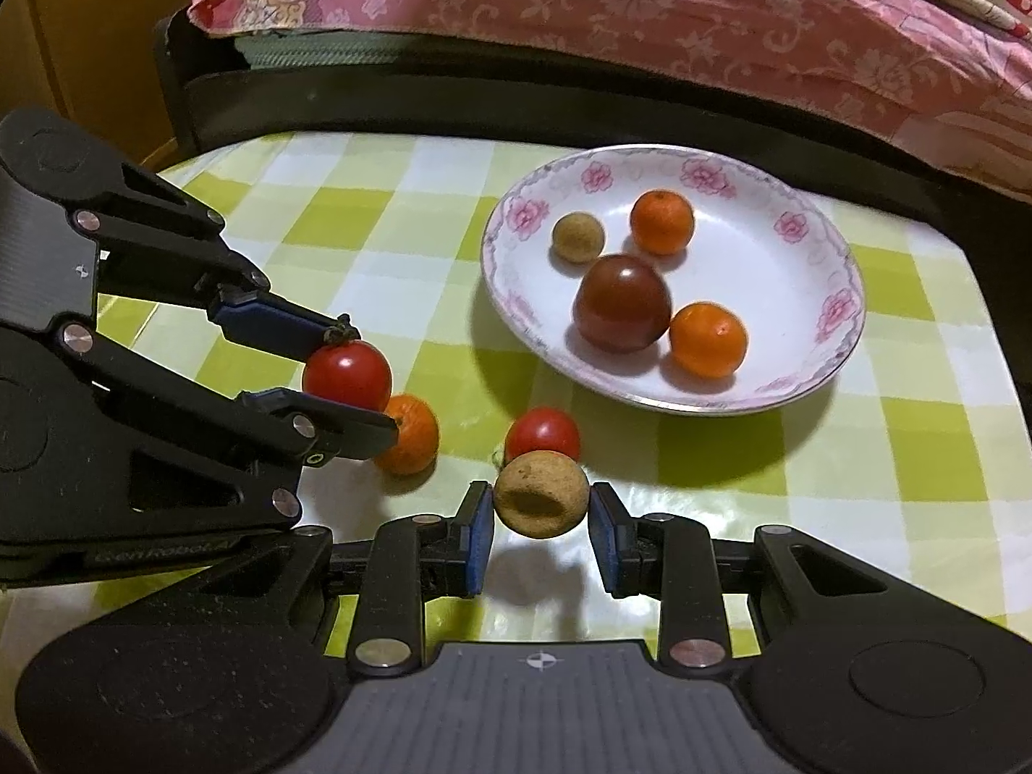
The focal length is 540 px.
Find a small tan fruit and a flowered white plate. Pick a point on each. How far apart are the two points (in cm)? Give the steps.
Small tan fruit: at (543, 489), depth ≈ 14.1 cm
Flowered white plate: at (764, 254), depth ≈ 27.1 cm
Difference across the image ≈ 15.2 cm
Depth difference = 27.1 − 14.1 = 13.0 cm
Straight-line distance = √(difference across the image² + depth difference²) = √(15.2² + 13.0²) = 20.0 cm
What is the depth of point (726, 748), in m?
0.039
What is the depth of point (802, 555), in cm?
8.0
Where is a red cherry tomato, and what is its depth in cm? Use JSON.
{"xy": [350, 372], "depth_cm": 16.0}
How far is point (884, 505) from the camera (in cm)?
19.1
